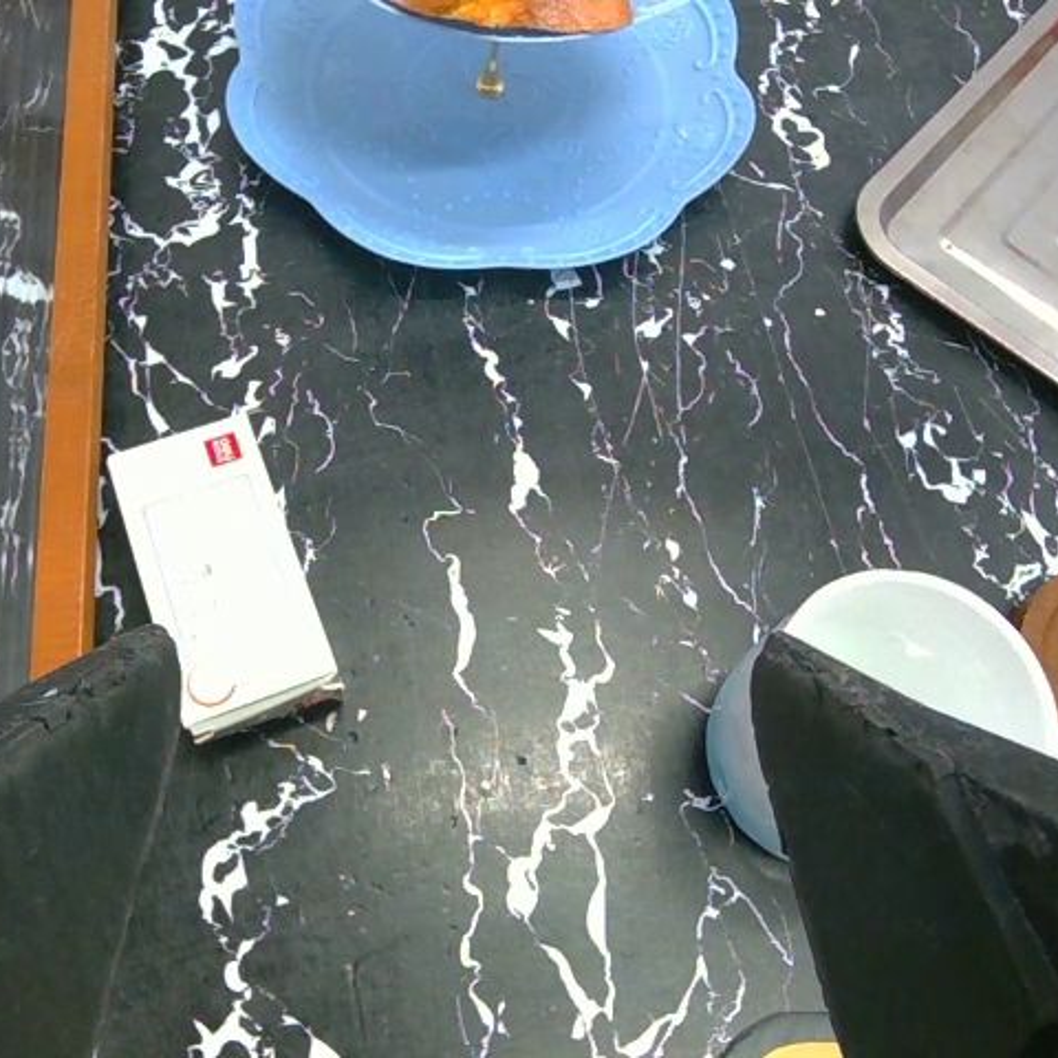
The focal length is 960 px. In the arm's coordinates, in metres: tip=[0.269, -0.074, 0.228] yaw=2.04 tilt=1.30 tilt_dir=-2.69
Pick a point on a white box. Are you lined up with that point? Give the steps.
White box: pixel (212, 549)
Where the gripper would land if lowered vertically: (427, 830)
Offset right in the picture ≈ -0.080 m
Offset up in the picture ≈ 0.091 m
Picture right, in the arm's axes = (cos(yaw), sin(yaw)) = (cos(2.04), sin(2.04)) = (-0.452, 0.892)
Picture up, in the arm's axes = (-sin(yaw), cos(yaw)) = (-0.892, -0.452)
Move = offset right × picture right + offset up × picture up = -0.080 × (-0.452, 0.892) + 0.091 × (-0.892, -0.452) = (-0.045, -0.112) m
Target = tip + move = (0.269, -0.074) + (-0.045, -0.112) = (0.224, -0.186) m
Distance to move = √((-0.045)² + (-0.112)²) = 0.121 m
Lined up (within 0.02 m)? 0.121 ≥ 0.02, so no
